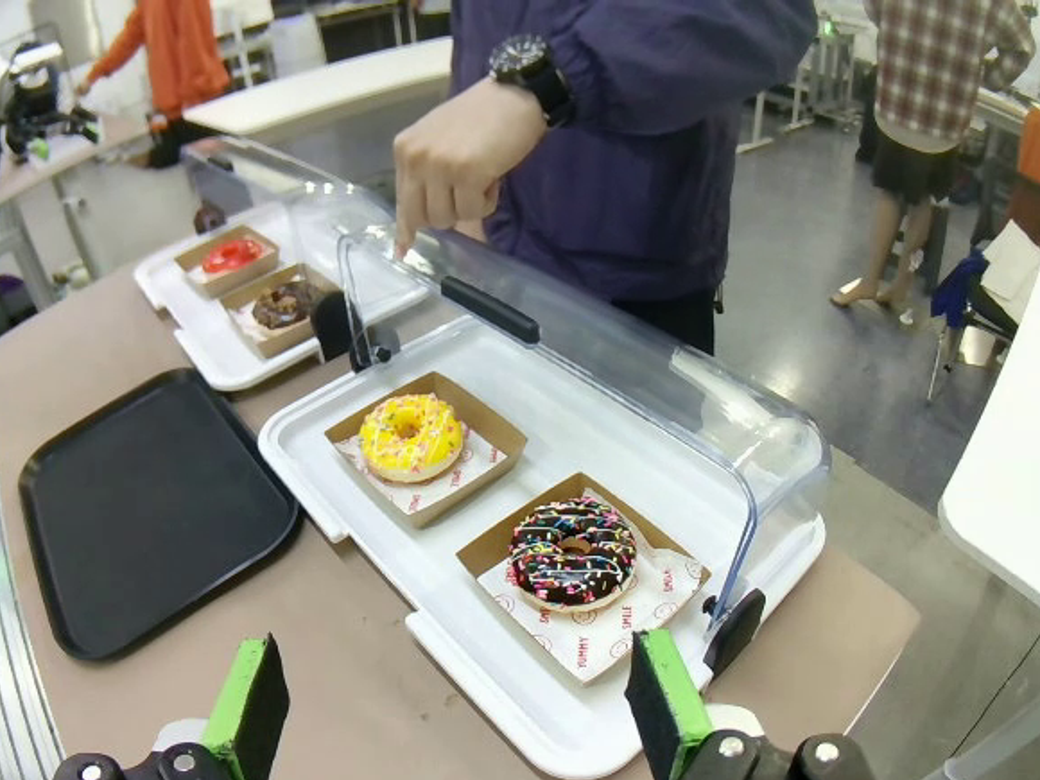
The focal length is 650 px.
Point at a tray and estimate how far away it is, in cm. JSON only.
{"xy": [151, 502], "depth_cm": 57.6}
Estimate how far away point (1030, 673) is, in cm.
112.7
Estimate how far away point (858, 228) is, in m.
2.797
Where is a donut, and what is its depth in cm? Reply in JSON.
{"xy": [574, 547], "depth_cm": 46.0}
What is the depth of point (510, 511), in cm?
53.8
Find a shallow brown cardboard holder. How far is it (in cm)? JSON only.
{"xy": [467, 404], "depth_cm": 60.6}
